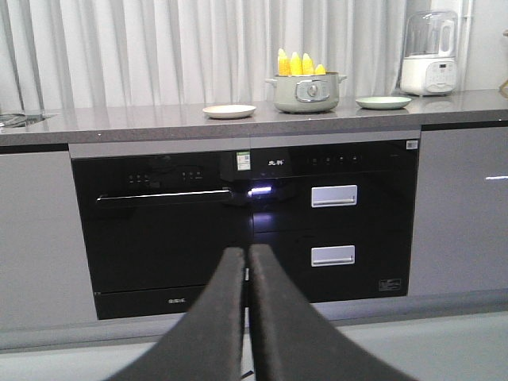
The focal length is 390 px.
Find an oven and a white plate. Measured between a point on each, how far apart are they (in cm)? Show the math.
Oven: pixel (332, 205), depth ~ 140.4 cm
White plate: pixel (239, 113), depth ~ 134.9 cm
Difference across the image ~ 46.1 cm
Depth difference = 140.4 - 134.9 = 5.5 cm
Distance = sqrt(difference across the image**2 + depth difference**2) = sqrt(46.1**2 + 5.5**2) = 46.4 cm
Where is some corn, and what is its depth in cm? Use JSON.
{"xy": [307, 65], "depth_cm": 152.4}
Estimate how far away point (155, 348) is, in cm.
6.7
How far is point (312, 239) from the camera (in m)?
1.438
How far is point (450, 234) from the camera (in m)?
1.469
